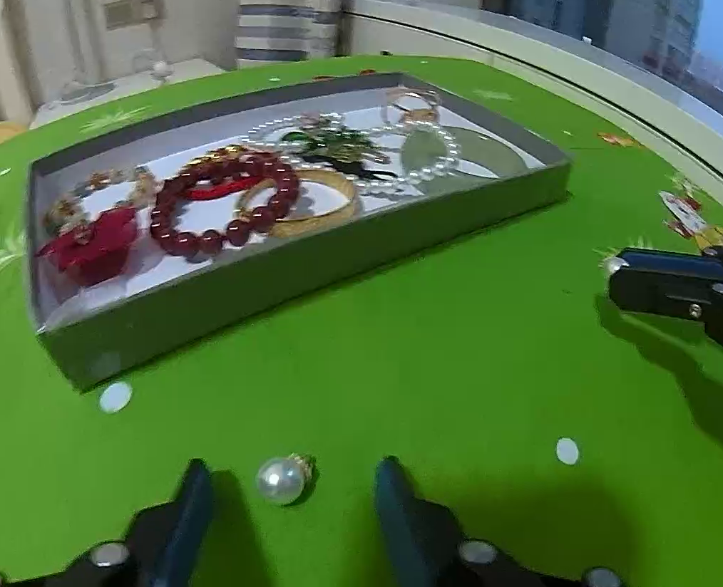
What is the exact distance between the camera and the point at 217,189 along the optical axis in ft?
0.738

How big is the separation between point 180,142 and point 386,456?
9.47 inches

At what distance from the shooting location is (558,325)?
18.2 cm

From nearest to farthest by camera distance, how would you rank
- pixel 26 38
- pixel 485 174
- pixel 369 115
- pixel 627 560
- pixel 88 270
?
1. pixel 627 560
2. pixel 88 270
3. pixel 485 174
4. pixel 369 115
5. pixel 26 38

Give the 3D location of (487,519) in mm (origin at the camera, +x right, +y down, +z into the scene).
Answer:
(40, 66, 117)

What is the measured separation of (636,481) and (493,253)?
125mm

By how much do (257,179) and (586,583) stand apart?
232 millimetres

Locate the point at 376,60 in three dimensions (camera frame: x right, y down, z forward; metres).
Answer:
(0.028, -0.298, 0.504)

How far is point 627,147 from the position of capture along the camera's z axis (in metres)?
0.394

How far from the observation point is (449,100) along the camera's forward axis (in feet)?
1.035

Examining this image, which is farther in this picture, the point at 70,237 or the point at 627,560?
the point at 70,237

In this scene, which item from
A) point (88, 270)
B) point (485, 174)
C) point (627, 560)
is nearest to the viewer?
point (627, 560)

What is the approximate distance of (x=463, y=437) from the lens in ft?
0.451

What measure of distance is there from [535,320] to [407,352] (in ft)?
0.210

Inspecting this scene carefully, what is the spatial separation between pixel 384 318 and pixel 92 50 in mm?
1304

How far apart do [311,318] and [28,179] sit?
181 millimetres

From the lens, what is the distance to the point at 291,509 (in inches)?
4.50

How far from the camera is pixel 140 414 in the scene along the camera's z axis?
13.1 cm

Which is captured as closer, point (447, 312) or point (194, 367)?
point (194, 367)

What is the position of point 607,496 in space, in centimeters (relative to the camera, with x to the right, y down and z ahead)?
(8.9, 6.5, 12.4)

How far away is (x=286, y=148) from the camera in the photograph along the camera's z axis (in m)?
0.247

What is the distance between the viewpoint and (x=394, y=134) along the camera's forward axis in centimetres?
30.4

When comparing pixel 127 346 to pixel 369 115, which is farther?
pixel 369 115
